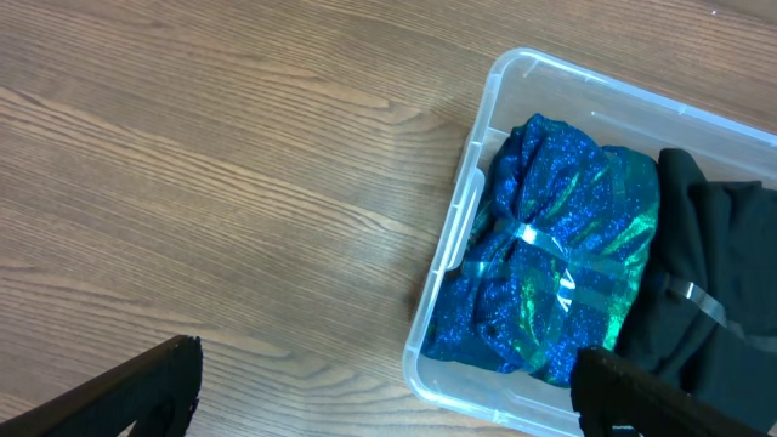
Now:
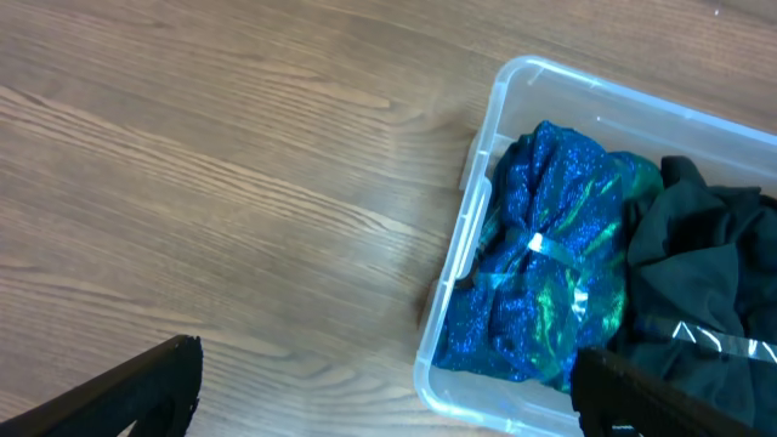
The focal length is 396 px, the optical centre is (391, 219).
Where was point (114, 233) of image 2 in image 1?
[112, 233]
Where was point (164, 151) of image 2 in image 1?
[162, 151]
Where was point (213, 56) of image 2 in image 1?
[211, 56]
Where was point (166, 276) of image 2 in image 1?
[165, 276]
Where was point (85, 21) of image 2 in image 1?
[83, 21]
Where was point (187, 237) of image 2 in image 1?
[185, 237]
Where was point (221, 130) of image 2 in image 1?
[219, 130]
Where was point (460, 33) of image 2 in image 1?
[458, 32]
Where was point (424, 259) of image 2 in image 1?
[421, 258]
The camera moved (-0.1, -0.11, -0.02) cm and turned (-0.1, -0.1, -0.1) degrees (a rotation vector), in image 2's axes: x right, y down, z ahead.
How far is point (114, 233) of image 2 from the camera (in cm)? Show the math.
Match in image 1: (112, 233)
Lens distortion: small
Without the rotation = (112, 233) rotated by (0.1, 0.1, 0.1) degrees = (113, 232)
Shift in x = 113 - 114 = -1 px, too small to triangulate
Depth ≈ 39.9 cm
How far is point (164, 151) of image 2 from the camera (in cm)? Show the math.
Match in image 1: (162, 151)
Lens distortion: small
Without the rotation = (162, 151) rotated by (0.1, 0.1, 0.1) degrees = (163, 150)
Shift in x = 163 - 164 = -1 px, too small to triangulate
Depth ≈ 41.1 cm
